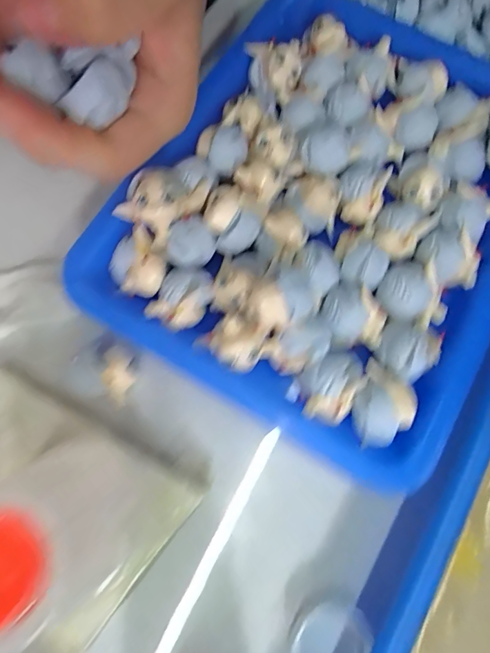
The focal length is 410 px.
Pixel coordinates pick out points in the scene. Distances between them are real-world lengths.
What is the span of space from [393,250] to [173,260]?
101mm

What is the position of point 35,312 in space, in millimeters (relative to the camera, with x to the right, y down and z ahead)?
(-96, -7, 194)

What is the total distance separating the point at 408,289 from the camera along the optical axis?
0.17 meters

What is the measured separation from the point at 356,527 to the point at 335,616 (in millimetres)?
33

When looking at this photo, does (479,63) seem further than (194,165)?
Yes

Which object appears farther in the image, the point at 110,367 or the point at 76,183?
the point at 76,183

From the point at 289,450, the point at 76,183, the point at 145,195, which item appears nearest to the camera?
the point at 145,195

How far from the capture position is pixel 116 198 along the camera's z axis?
7.05 inches

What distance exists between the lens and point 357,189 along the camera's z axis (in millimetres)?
187

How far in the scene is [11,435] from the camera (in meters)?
0.18

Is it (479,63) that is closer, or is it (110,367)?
(110,367)

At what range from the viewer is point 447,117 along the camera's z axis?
194 millimetres

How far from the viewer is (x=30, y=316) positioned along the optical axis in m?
0.19

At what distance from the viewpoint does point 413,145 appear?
19.5cm

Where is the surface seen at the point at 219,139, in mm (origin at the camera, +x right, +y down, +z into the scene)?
(-12, -89, 186)

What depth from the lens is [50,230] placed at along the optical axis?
0.22 metres

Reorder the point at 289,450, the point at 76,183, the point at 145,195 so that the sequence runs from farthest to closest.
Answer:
1. the point at 76,183
2. the point at 289,450
3. the point at 145,195

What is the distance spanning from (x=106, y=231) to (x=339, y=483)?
0.15 meters

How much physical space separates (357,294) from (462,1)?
18.9 centimetres

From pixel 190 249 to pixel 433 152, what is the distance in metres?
0.13

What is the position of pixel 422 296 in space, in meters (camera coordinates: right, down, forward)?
(0.078, -0.014, 0.176)

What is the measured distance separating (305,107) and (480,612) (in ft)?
0.77

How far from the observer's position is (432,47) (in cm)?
20.3
